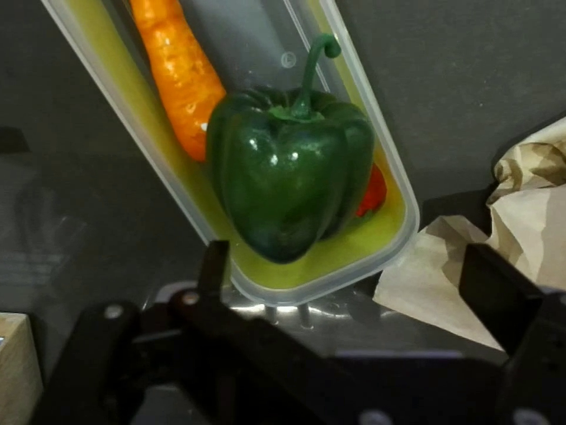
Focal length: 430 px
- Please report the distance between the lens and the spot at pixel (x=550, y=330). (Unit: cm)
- 9.8cm
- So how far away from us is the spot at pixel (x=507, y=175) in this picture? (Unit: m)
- 0.294m
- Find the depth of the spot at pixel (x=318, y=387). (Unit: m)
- 0.076m
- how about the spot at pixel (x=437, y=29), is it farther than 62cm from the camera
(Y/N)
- N
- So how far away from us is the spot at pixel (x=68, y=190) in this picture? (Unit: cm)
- 29.7cm
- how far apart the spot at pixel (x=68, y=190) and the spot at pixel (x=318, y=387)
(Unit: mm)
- 274mm
